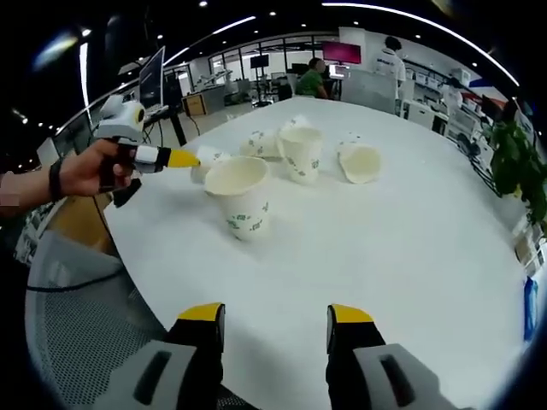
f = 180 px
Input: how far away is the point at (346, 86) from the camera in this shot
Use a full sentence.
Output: The point at (346, 86) lies at roughly 1078 millimeters from the camera.
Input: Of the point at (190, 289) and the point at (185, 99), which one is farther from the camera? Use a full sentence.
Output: Comparing the point at (185, 99) with the point at (190, 289), the object at greater depth is the point at (185, 99).
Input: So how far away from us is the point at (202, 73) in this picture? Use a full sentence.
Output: Looking through the camera, the point at (202, 73) is about 3710 millimeters away.
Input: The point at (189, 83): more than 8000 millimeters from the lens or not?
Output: Nope.
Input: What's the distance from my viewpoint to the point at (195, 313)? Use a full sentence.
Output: From the lens, the point at (195, 313) is about 85 millimeters away.
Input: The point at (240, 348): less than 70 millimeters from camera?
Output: Nope.
